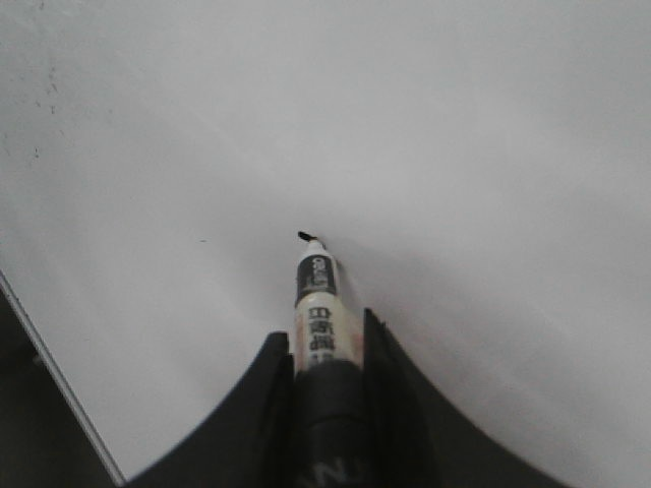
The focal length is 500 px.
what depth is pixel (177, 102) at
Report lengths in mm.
The depth is 235 millimeters.
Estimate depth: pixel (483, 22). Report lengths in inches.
Depth: 5.7 inches.
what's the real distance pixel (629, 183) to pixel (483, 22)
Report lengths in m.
About 0.060 meters apart.
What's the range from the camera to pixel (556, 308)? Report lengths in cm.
It's 15.2 centimeters away.
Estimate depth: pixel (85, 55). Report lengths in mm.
Estimated at 272 millimeters.
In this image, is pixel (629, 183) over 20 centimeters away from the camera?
No
